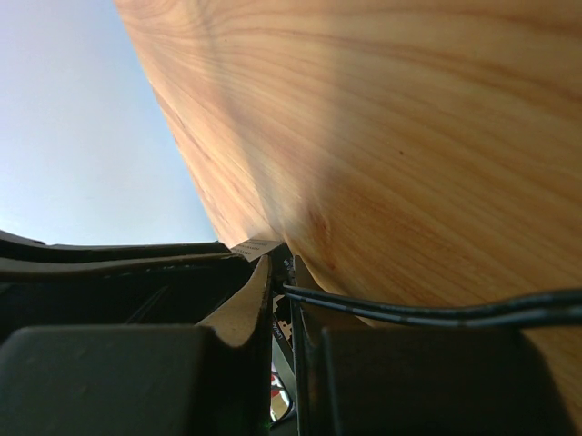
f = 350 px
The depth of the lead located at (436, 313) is 73 millimetres.
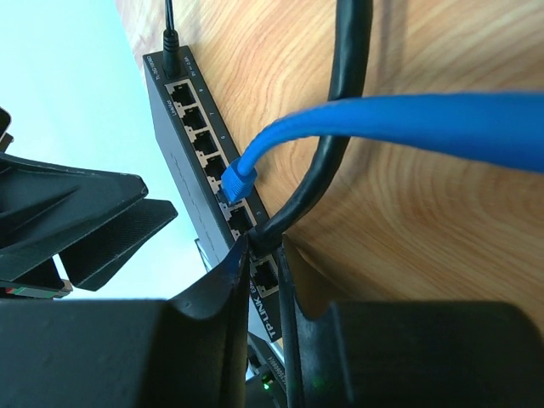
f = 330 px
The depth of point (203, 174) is 160 millimetres.
